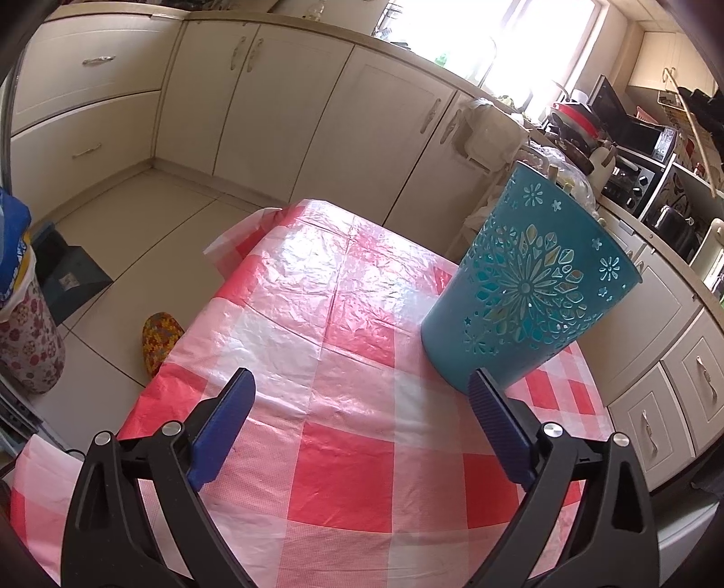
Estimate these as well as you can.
Out of pixel (x=373, y=244) and the basket at (x=525, y=290), which one is the farther away? Tell me briefly. Pixel (x=373, y=244), I'd say.
Check whether the distance from the camera to pixel (x=143, y=197) exceeds 40 cm. (yes/no) Yes.
Compared with pixel (x=259, y=408), is pixel (x=399, y=227) closer to the camera? (yes/no) No.
